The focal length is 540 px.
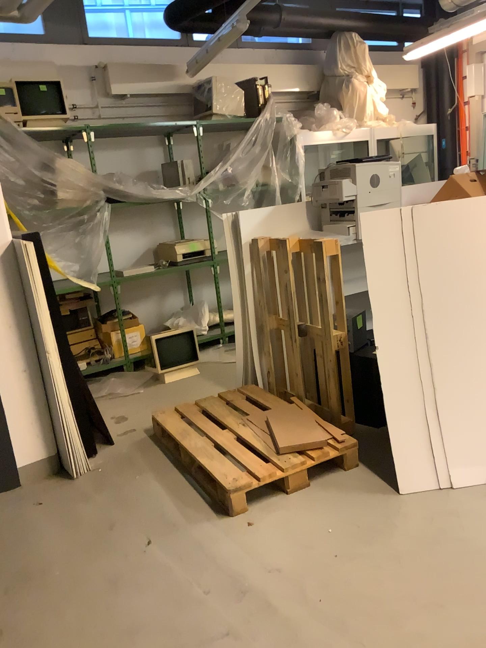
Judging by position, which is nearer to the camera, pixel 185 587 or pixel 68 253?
pixel 185 587

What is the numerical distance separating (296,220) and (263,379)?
3.93ft

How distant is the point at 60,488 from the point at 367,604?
1865mm

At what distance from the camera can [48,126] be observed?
443 centimetres

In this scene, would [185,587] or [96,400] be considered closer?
[185,587]

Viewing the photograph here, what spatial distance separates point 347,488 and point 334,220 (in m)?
1.88

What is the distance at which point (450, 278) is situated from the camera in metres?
2.67

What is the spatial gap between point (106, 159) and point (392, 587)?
4.01 meters

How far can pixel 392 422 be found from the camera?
105 inches

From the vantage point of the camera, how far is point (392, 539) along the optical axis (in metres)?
2.29

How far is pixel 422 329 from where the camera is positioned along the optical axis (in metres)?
2.70

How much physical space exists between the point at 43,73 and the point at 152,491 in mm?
3525

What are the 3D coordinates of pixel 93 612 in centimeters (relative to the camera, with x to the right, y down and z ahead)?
(-58, 116, 211)

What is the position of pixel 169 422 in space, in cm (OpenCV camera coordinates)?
(-46, 67, 342)

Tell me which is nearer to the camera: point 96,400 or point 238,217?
point 238,217

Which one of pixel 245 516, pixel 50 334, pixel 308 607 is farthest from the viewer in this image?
pixel 50 334

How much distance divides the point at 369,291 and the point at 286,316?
995mm

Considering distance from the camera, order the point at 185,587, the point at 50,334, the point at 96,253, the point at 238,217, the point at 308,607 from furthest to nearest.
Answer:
the point at 96,253, the point at 238,217, the point at 50,334, the point at 185,587, the point at 308,607

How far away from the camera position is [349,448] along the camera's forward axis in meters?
2.89

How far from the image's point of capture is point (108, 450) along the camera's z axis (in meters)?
3.48

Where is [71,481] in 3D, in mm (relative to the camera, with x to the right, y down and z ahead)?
(-998, 958, 3137)

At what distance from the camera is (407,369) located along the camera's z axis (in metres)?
2.69

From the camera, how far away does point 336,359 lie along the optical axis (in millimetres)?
3234
